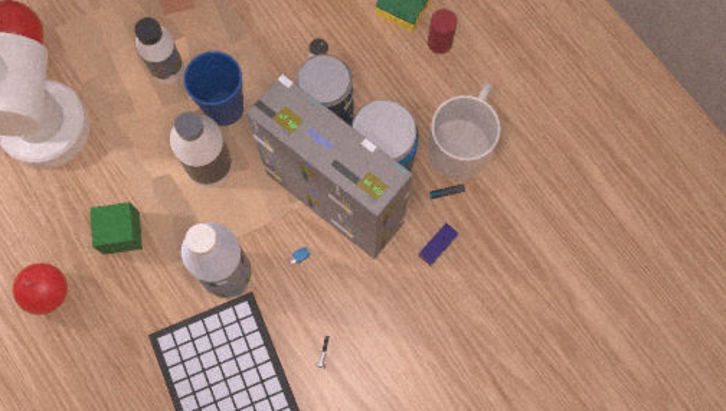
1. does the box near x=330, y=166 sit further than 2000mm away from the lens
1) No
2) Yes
1
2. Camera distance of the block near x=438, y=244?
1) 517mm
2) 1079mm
2
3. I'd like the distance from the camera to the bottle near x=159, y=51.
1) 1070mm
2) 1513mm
1
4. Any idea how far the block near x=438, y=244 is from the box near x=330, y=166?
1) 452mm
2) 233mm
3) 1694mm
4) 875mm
2
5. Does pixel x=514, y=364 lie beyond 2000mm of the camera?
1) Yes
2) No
2
